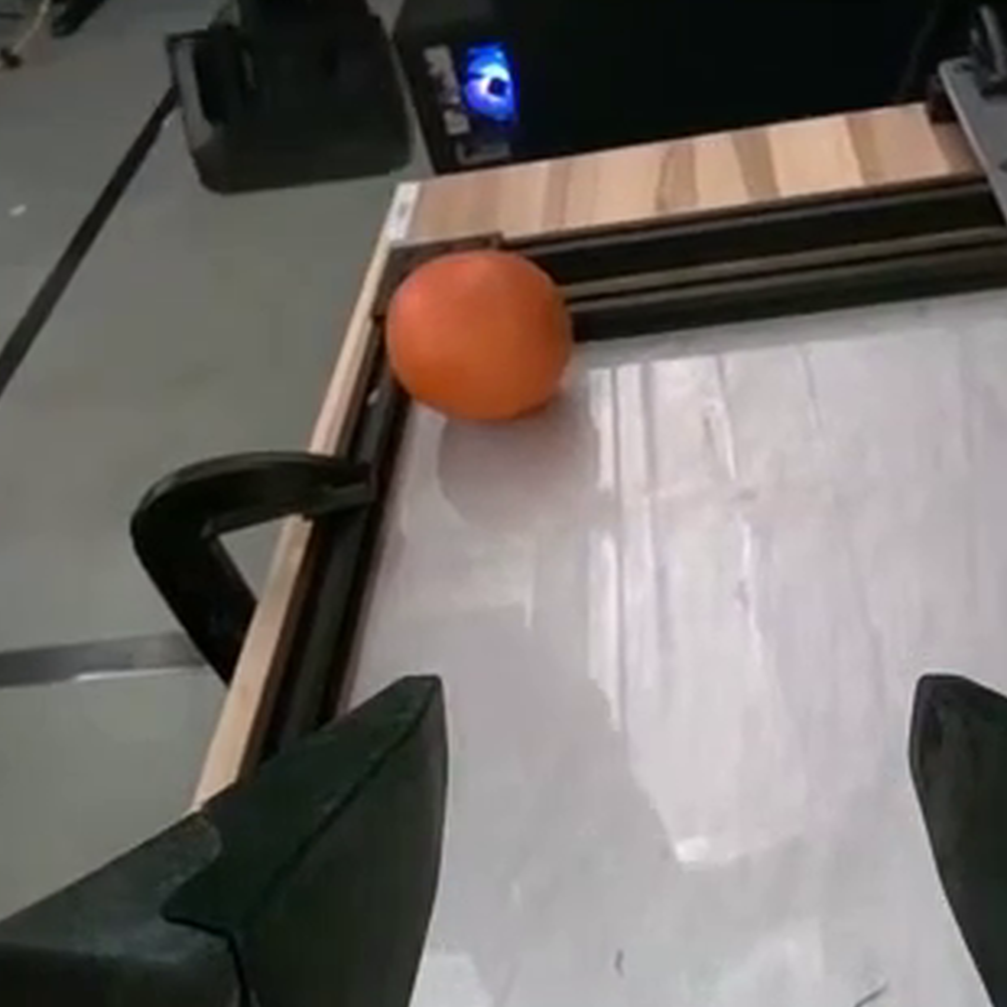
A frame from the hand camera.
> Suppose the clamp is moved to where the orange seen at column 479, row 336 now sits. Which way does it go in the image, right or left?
right
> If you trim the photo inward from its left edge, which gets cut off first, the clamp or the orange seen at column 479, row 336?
the clamp
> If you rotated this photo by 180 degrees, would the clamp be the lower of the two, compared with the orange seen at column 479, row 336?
no
